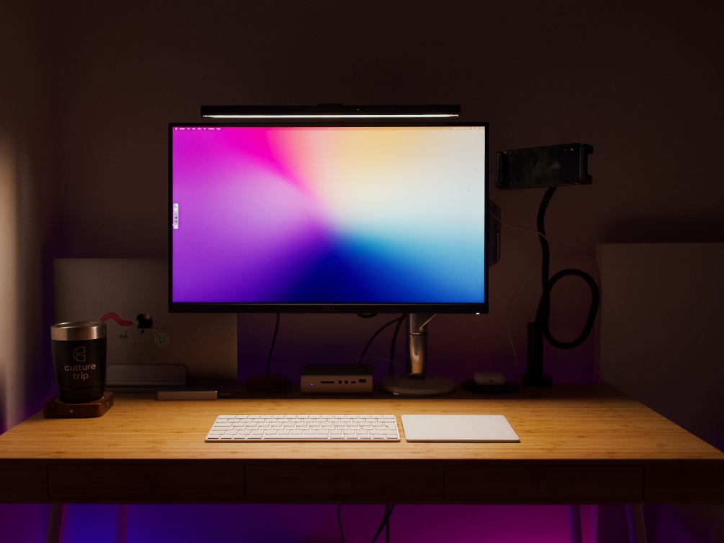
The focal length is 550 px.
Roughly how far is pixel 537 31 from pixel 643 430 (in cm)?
106

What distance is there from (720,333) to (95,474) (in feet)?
4.95

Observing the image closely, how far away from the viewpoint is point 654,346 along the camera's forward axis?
147cm

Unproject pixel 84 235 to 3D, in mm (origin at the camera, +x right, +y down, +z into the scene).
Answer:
(-784, -102, 1524)

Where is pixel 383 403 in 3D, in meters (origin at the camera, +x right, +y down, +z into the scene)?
(0.05, 0.30, 1.23)

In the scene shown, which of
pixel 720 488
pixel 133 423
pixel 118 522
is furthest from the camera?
pixel 118 522

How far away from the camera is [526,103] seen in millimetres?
1515

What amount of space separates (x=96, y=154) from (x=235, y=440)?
0.98 meters

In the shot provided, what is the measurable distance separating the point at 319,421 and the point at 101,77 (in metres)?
1.14

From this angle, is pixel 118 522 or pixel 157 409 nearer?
pixel 157 409

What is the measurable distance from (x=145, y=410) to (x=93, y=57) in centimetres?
99

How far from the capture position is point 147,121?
4.95 feet

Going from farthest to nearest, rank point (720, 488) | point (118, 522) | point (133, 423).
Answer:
point (118, 522), point (133, 423), point (720, 488)

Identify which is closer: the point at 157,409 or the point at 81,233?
the point at 157,409

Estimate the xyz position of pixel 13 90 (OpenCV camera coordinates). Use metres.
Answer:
(-0.83, -0.43, 1.29)

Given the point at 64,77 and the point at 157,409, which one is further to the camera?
the point at 64,77

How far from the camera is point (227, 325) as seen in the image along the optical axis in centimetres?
135

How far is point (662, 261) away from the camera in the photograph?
145cm

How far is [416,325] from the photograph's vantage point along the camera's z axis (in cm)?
135

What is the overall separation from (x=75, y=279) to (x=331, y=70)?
873 mm

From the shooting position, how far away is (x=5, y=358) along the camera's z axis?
1.24 m

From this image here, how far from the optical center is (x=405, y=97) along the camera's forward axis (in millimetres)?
1522

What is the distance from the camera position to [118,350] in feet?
4.41
